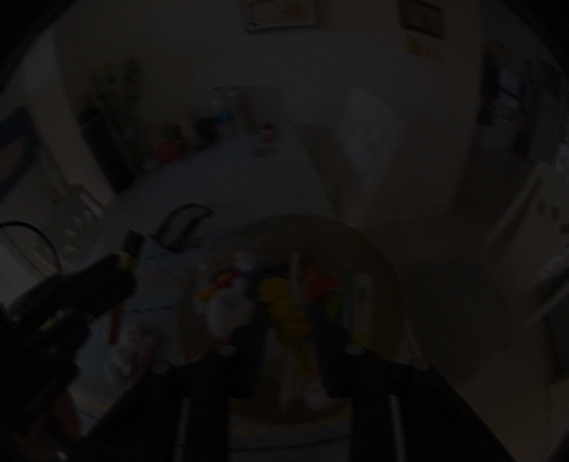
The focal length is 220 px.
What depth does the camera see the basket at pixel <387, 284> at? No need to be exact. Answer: I'd estimate 0.23 metres.
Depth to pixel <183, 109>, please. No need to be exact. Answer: Estimated at 0.64 metres.
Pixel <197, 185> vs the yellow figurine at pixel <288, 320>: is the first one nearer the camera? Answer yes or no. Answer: No.
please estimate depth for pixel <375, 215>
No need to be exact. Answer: Its depth is about 1.29 metres.
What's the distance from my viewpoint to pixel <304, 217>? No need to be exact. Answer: Around 0.31 metres.
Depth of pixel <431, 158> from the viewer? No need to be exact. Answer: It's 0.98 metres away.
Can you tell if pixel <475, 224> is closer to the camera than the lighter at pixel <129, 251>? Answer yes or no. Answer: No.
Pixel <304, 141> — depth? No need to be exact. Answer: 0.87 metres or so.
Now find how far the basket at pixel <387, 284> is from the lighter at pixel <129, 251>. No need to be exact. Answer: It's about 0.25 metres.
